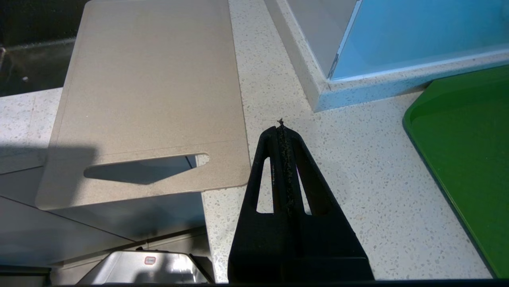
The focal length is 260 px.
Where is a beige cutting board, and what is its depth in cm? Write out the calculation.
Pixel: (151, 107)
Endpoints: (59, 106), (238, 84)
Apparent span = √((238 - 59)² + (106 - 84)²) = 180 px
Actual span ≈ 25.9 cm
Distance = focal length · actual span / apparent span = 260 · 25.9 / 180 = 37.4 cm
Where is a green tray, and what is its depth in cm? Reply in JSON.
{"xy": [456, 116], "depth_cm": 36.7}
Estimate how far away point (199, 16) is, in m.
0.45
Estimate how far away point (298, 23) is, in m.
0.37
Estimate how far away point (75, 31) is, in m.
0.71
